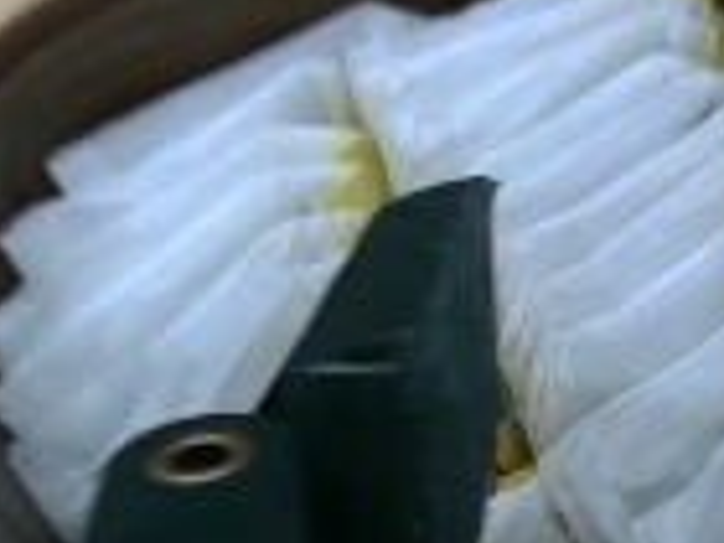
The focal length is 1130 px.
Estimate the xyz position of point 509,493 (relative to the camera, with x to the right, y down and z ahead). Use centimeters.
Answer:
(1.9, 2.8, 14.3)

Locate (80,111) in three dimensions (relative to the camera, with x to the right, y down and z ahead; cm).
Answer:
(-3.6, -2.1, 16.2)

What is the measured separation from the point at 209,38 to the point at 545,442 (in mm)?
72

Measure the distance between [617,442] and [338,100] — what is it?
0.064m

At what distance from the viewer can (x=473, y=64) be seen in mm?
165

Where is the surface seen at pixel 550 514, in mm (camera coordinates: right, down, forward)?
(25, 32, 145)

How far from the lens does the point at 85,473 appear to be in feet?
0.490

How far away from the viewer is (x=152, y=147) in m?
0.164

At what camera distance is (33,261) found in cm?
15.9

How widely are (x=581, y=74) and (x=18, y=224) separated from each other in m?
0.078

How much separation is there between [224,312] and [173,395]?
0.48 inches

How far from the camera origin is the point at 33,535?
13.9cm

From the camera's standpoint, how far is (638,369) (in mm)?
147

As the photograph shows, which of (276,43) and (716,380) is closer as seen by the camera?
(716,380)

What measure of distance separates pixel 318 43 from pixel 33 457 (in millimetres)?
67

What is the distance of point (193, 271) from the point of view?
0.157m

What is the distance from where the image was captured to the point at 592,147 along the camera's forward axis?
0.158 m

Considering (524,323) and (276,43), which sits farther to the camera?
(276,43)

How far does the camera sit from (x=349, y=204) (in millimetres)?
165
